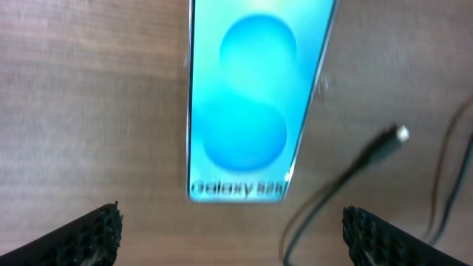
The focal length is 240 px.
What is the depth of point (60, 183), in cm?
15.1
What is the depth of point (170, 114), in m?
0.14
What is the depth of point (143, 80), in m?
0.13
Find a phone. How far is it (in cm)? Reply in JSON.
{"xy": [260, 38], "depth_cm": 12.0}
